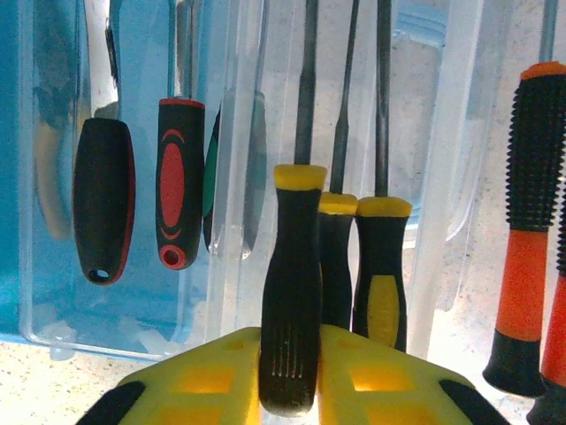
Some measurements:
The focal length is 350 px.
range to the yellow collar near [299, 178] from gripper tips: 4.5cm.
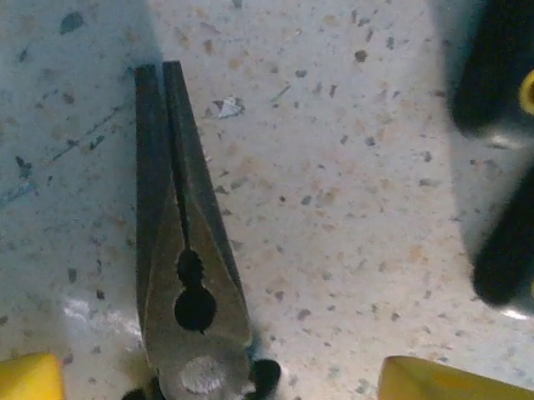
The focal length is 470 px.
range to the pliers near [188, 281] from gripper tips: 2.2cm.
